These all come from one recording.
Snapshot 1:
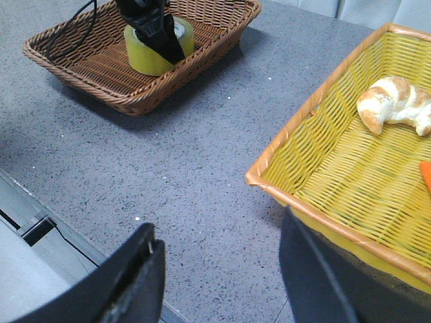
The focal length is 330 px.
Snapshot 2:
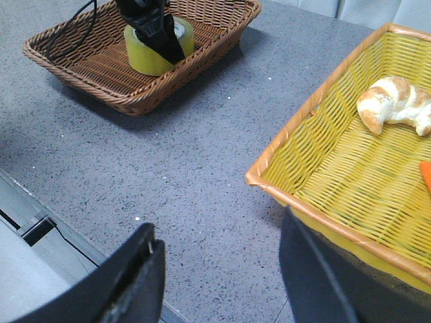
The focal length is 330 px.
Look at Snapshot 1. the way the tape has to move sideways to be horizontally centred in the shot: right.
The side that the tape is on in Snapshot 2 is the left.
